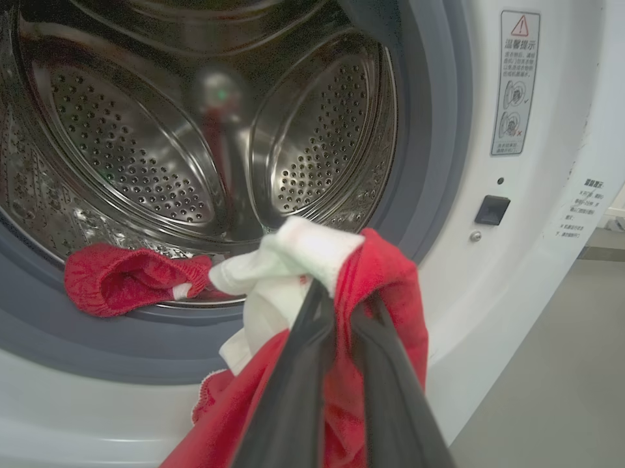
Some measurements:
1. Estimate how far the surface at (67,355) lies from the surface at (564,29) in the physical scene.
~36.8 cm
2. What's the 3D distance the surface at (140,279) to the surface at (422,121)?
Roughly 25.1 cm in a straight line.
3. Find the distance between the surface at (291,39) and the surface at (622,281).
My estimate is 151.5 cm.
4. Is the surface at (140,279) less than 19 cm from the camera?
No
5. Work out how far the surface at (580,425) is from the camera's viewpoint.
59.6 cm from the camera.
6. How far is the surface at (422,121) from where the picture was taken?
That's 19.3 cm.
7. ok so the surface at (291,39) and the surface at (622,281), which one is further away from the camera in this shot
It's the surface at (622,281).
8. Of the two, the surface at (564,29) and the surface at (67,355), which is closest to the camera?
The surface at (564,29) is closer to the camera.
